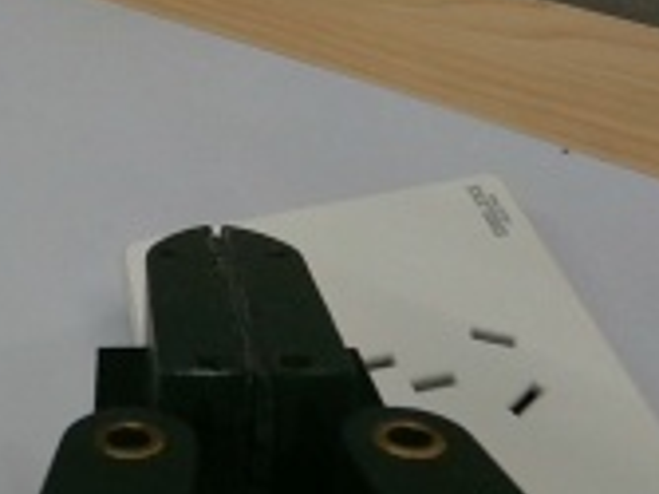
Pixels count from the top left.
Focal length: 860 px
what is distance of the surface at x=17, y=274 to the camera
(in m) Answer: approximately 0.203 metres
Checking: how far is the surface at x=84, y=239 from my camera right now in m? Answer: approximately 0.213 metres
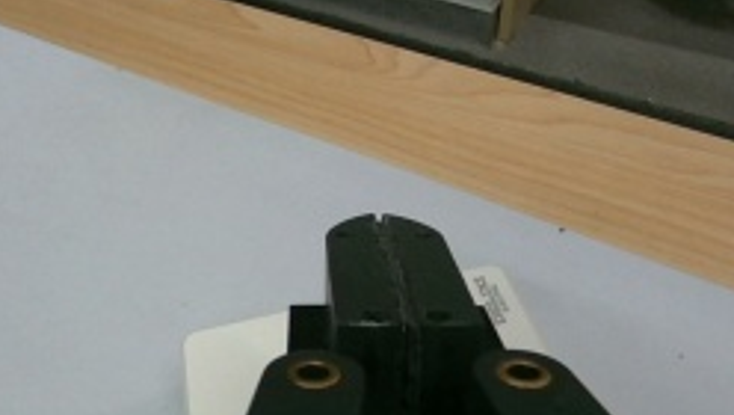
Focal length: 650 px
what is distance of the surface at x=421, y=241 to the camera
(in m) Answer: approximately 0.101 metres
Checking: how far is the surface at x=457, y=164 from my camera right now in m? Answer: approximately 0.263 metres
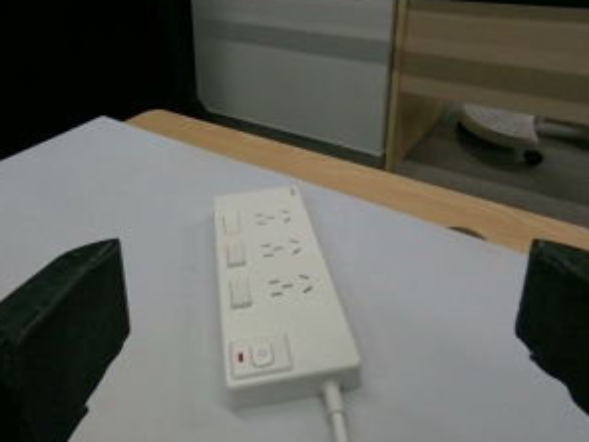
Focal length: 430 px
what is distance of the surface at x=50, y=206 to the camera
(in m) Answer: approximately 0.471 metres
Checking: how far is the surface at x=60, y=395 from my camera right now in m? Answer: approximately 0.067 metres
